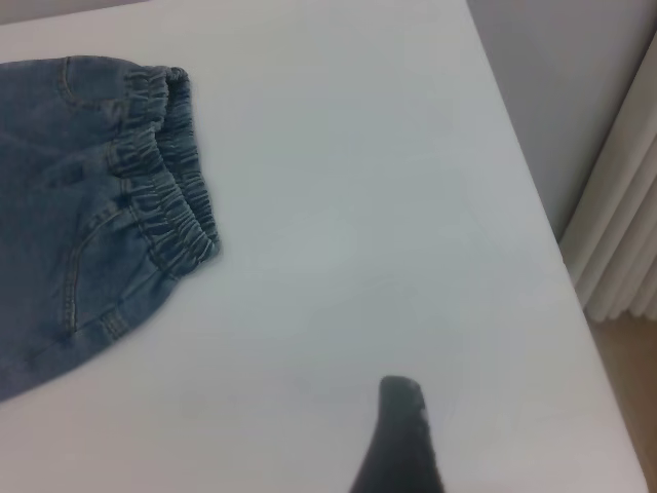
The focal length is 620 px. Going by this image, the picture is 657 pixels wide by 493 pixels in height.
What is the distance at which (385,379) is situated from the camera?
42.7 cm

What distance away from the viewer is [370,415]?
41.8 centimetres

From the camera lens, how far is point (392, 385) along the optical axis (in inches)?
16.69

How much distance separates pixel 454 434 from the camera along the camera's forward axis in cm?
9.9

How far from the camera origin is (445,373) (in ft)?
1.391

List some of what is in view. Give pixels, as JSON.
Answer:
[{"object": "waistband", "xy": [169, 175]}, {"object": "pale curtain", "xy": [627, 237]}]
